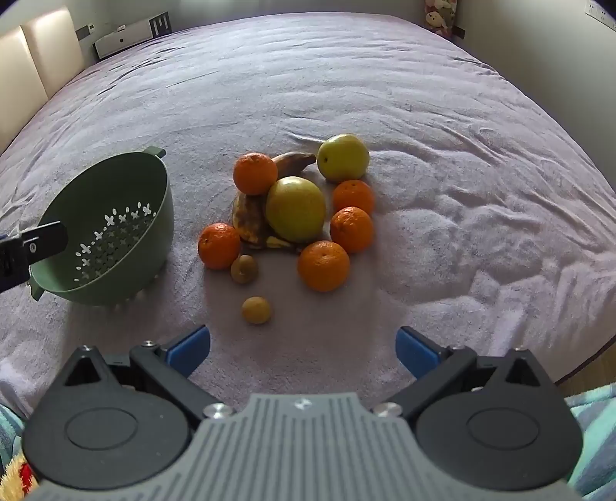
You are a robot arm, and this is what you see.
the point at [77, 281] behind the point at [498, 462] (depth) (mm): 244
deeper of the point at [504, 71] and the point at [458, 342]: point at [504, 71]
distance from camera to the point at [196, 299] (mm): 271
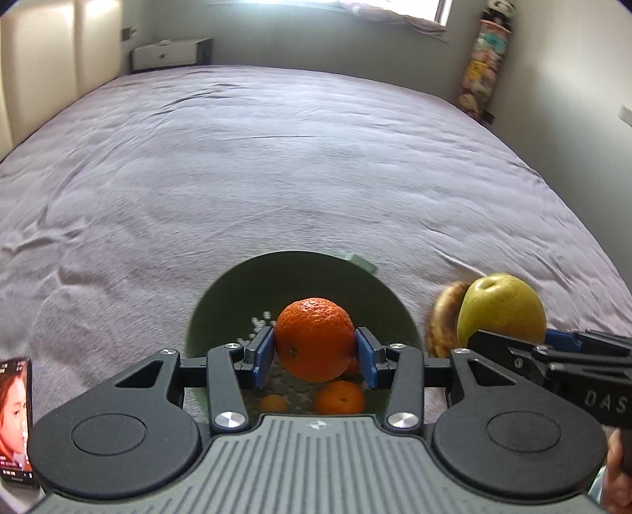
the point at [200, 133] behind the point at [181, 219] (depth) (mm): 218
deeper of the point at [427, 349] and the point at [209, 192]: point at [209, 192]
distance from camera to the point at [369, 305] (mm): 289
